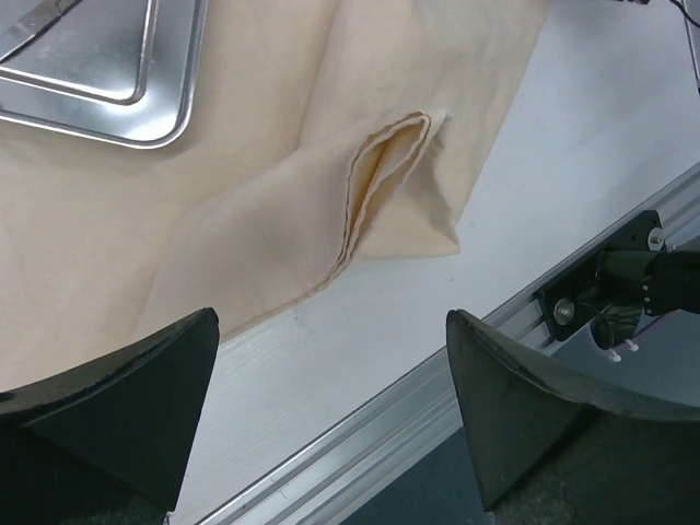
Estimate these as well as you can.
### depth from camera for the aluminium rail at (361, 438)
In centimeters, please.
39.9 cm.

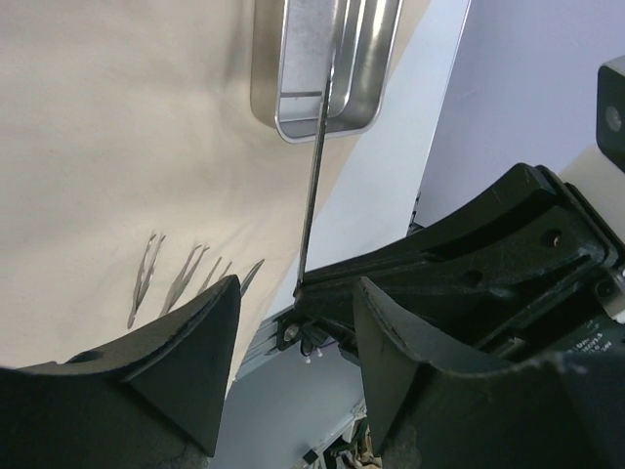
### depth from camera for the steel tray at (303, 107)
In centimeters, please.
40.4 cm.

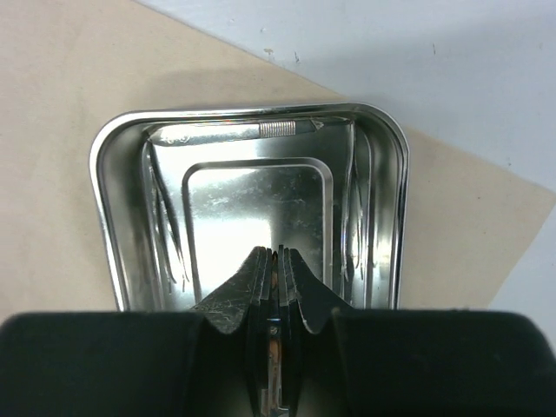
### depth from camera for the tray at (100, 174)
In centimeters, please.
16.8 cm.

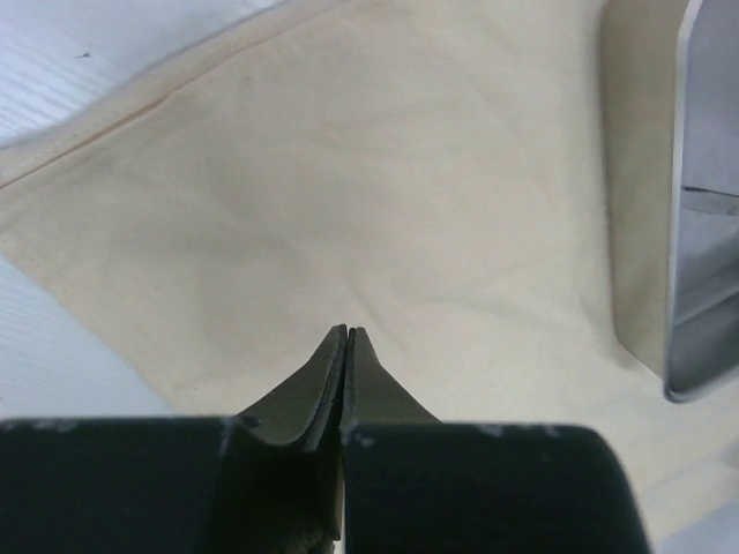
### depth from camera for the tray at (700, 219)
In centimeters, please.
24.7 cm.

